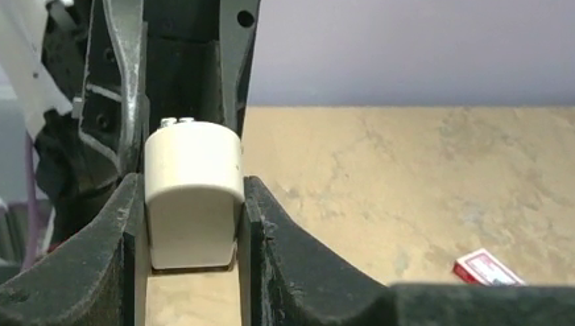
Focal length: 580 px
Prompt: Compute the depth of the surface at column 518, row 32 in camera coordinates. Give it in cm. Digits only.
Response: 84.4

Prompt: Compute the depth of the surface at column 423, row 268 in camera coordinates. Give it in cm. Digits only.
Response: 59.2

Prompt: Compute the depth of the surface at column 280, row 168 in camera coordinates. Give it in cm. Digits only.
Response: 70.0

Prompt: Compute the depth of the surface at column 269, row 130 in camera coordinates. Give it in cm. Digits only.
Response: 76.1

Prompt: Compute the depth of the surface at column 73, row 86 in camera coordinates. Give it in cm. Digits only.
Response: 38.4

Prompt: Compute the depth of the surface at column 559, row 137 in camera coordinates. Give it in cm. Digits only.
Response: 80.5

